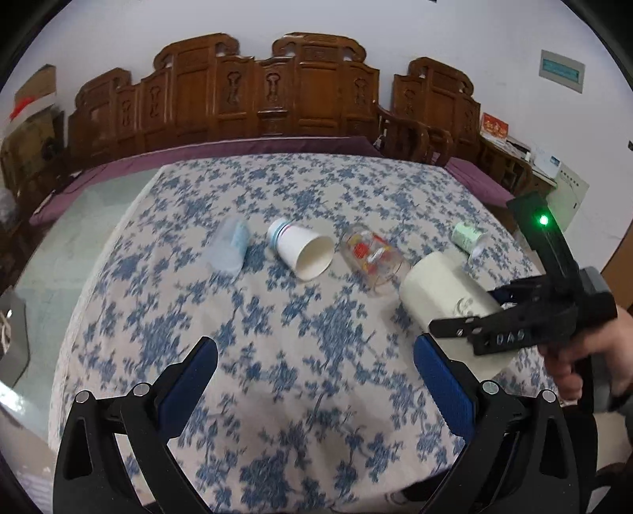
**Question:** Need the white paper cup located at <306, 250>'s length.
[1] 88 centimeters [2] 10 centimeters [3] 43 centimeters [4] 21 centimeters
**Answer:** 2

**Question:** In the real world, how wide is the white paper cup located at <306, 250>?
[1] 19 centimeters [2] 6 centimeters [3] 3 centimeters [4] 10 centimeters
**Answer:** 2

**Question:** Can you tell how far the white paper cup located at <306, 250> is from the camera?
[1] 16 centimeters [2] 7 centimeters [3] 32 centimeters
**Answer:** 3

